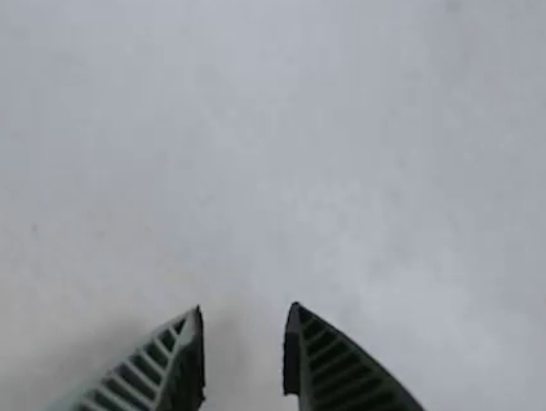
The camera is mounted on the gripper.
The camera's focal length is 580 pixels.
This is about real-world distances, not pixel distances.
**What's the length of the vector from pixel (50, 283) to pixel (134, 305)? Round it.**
2 cm

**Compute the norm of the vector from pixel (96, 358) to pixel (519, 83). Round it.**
13 cm

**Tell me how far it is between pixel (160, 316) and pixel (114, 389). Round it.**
5 cm

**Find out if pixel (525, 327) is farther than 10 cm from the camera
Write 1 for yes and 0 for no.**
1

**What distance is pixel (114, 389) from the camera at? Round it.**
10 cm

